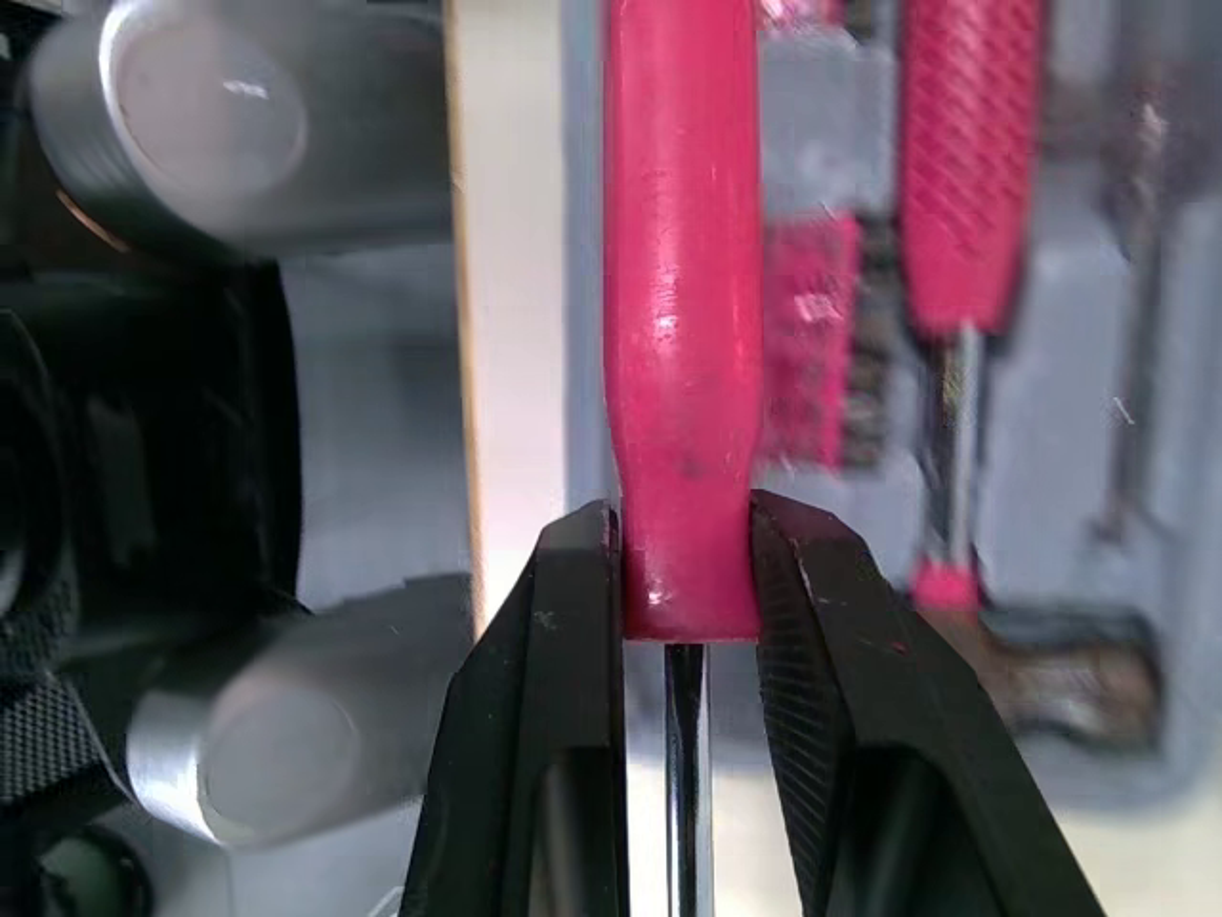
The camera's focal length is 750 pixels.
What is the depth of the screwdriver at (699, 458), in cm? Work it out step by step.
Physical size ~ 1.6 cm
Edges: (617, 458), (751, 458)
Apparent size = 751 - 617 = 134 px
Distance from the camera = focal length * physical size / apparent size = 750 * 1.6 / 134 = 9.0 cm
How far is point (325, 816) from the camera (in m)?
0.298
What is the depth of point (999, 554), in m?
0.139
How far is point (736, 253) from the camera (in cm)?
8.7
